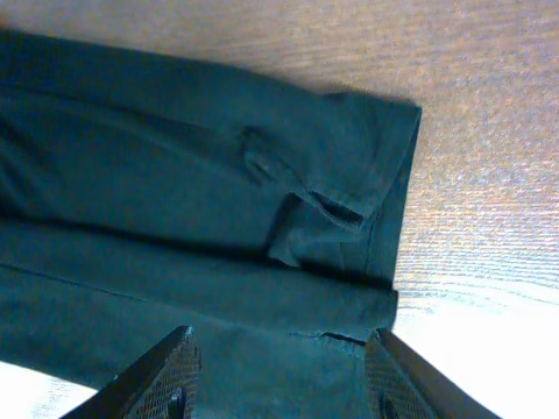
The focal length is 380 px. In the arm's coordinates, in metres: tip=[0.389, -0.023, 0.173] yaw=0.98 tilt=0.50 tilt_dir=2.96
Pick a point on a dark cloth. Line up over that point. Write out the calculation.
Dark cloth: pixel (156, 193)
Going straight down, the gripper lands at: (334, 263)
Gap right in the image ≈ -0.142 m
Gap up in the image ≈ 0.050 m
Image right, in the arm's axes = (cos(yaw), sin(yaw)) = (cos(0.98), sin(0.98)) = (0.557, 0.830)
Image up, in the arm's axes = (-sin(yaw), cos(yaw)) = (-0.830, 0.557)
Move = gap right · image right + gap up · image up = -0.142 · (0.557, 0.830) + 0.050 · (-0.830, 0.557) = (-0.121, -0.090) m
Goal = tip + move = (0.389, -0.023) + (-0.121, -0.090) = (0.268, -0.113) m
Distance to move = √((-0.121)² + (-0.090)²) = 0.151 m
Lined up before the move (within 0.02 m)? 0.151 ≥ 0.02, so no
